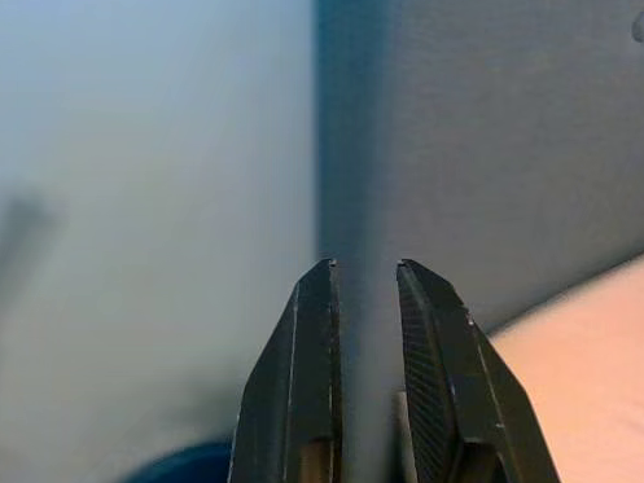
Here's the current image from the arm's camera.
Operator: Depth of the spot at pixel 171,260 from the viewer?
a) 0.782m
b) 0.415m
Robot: b
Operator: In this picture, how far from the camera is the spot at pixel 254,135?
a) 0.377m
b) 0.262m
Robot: a
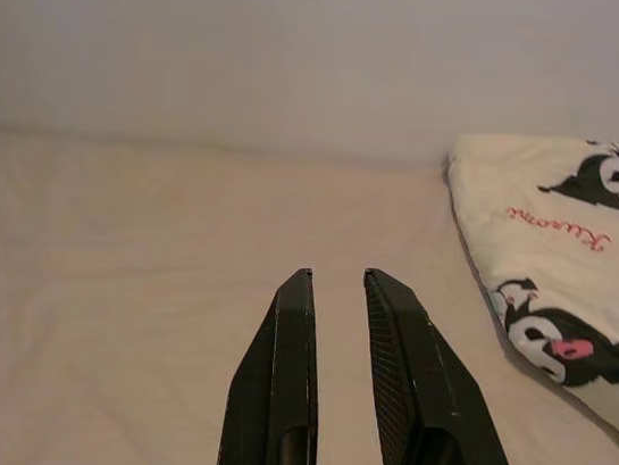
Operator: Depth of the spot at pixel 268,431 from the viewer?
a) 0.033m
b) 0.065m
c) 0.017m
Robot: b
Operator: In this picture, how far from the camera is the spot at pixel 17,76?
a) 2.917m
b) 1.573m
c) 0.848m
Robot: c
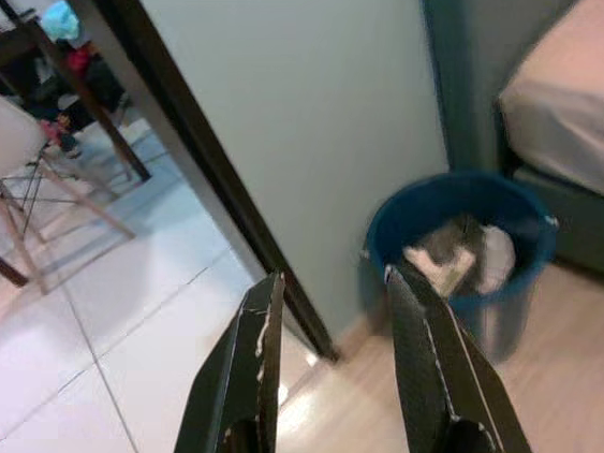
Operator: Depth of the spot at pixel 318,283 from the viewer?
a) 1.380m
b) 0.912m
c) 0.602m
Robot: b
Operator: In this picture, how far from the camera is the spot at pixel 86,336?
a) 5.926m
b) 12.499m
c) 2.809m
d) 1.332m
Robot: d
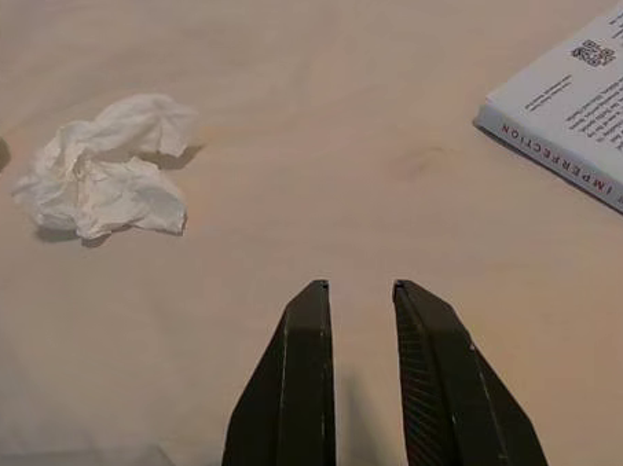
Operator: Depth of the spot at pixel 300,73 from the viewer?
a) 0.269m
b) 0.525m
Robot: a
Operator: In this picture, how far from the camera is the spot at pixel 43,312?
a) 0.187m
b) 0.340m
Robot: a
